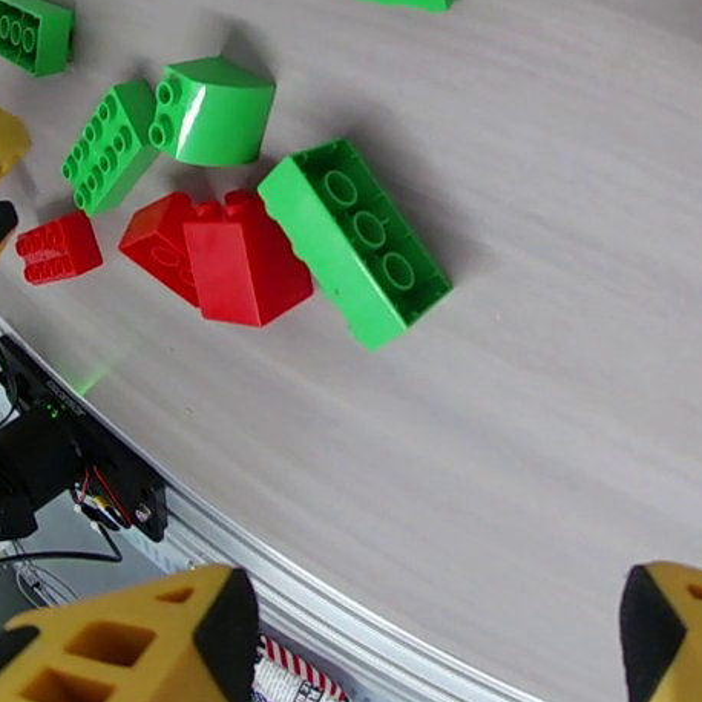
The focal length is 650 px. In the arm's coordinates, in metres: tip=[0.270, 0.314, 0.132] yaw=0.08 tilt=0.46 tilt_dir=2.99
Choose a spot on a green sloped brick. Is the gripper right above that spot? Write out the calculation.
Green sloped brick: pixel (29, 26)
Where the gripper would land: (628, 310)
Gap right in the picture ≈ -0.275 m
Gap up in the picture ≈ 0.105 m
Picture right, in the arm's axes = (cos(yaw), sin(yaw)) = (cos(0.08), sin(0.08)) = (0.997, 0.080)
Picture up, in the arm's axes = (-sin(yaw), cos(yaw)) = (-0.080, 0.997)
Move = gap right · picture right + gap up · picture up = -0.275 · (0.997, 0.080) + 0.105 · (-0.080, 0.997) = (-0.283, 0.083) m
Goal = tip + move = (0.270, 0.314) + (-0.283, 0.083) = (-0.013, 0.397) m
Length of the move = √((-0.283)² + 0.083²) = 0.295 m
Lined up (within 0.02 m)? 0.295 ≥ 0.02, so no
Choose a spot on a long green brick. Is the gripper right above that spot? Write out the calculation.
Long green brick: pixel (367, 259)
Where the gripper would land: (628, 310)
Gap right in the picture ≈ -0.078 m
Gap up in the picture ≈ 0.011 m
Picture right, in the arm's axes = (cos(yaw), sin(yaw)) = (cos(0.08), sin(0.08)) = (0.997, 0.080)
Picture up, in the arm's axes = (-sin(yaw), cos(yaw)) = (-0.080, 0.997)
Move = gap right · picture right + gap up · picture up = -0.078 · (0.997, 0.080) + 0.011 · (-0.080, 0.997) = (-0.079, 0.005) m
Goal = tip + move = (0.270, 0.314) + (-0.079, 0.005) = (0.191, 0.319) m
Length of the move = √((-0.079)² + 0.005²) = 0.079 m
Lined up (within 0.02 m)? 0.079 ≥ 0.02, so no
